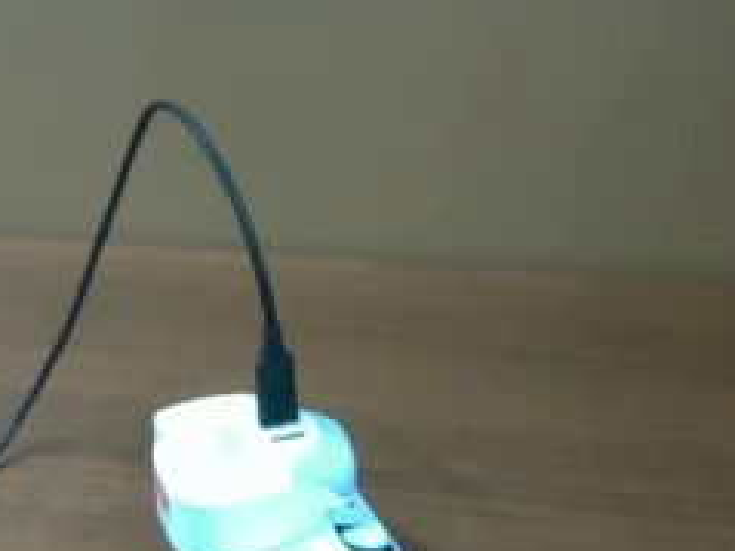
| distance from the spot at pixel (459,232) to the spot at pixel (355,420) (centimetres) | 20.7 |
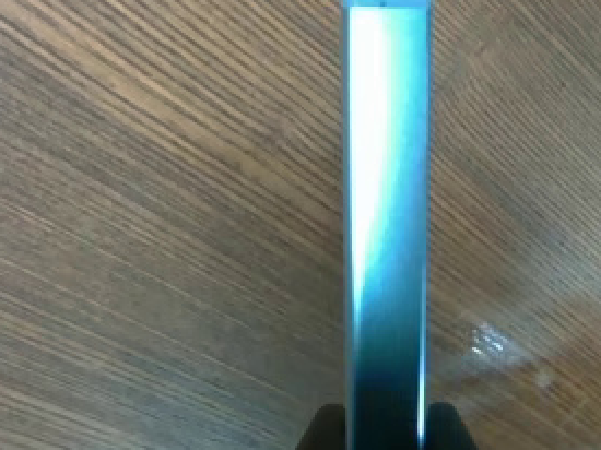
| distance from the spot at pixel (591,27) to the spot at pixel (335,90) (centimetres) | 9.8 |
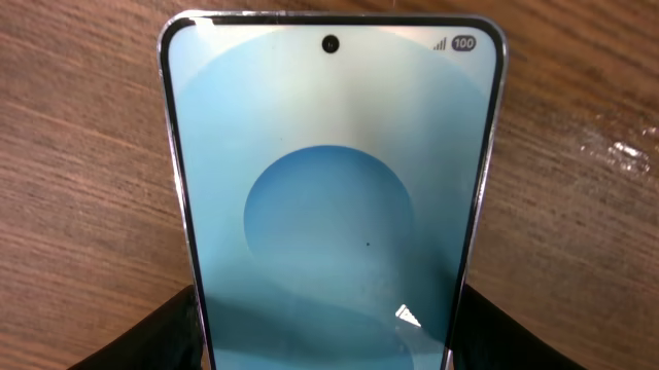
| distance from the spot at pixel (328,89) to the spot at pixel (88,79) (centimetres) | 5.7 |
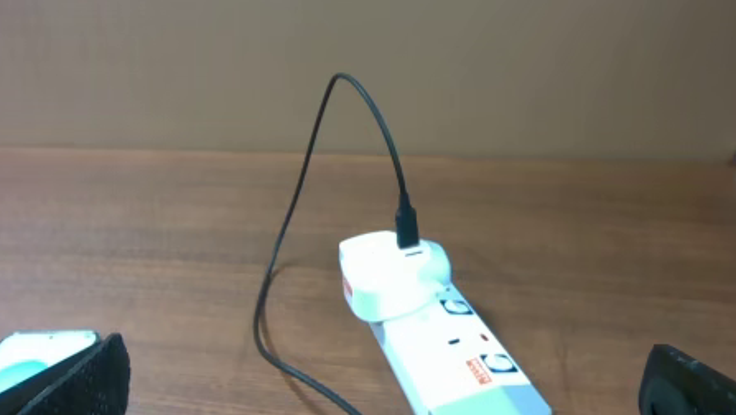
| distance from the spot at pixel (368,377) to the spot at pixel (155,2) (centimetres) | 48.7 |
